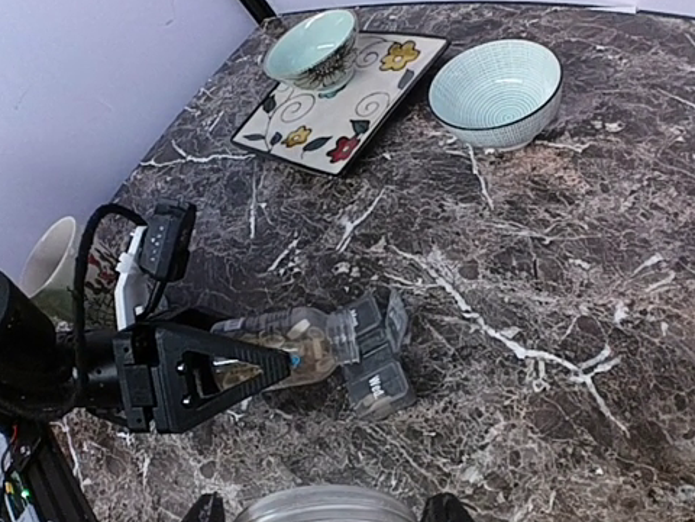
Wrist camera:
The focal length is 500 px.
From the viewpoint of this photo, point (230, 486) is 13.7 in away.
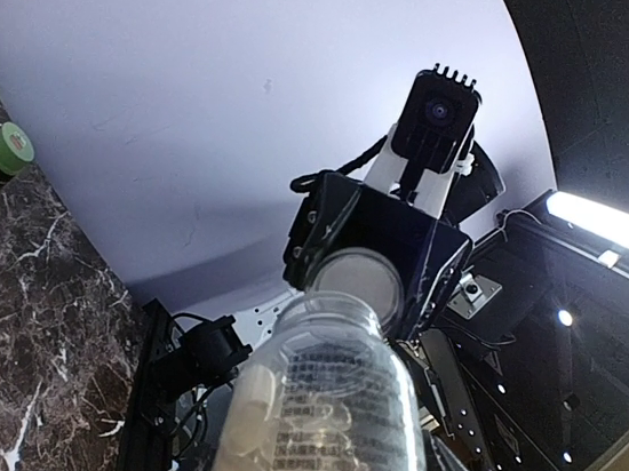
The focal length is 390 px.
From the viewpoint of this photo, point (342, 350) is 3.5 in away.
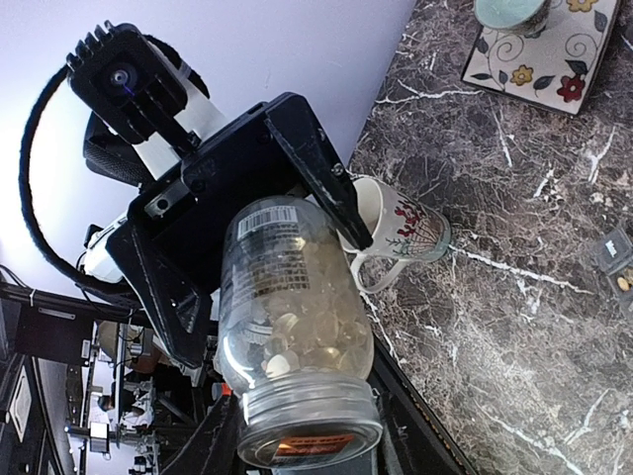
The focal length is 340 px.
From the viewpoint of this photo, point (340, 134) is 27.7 in away.
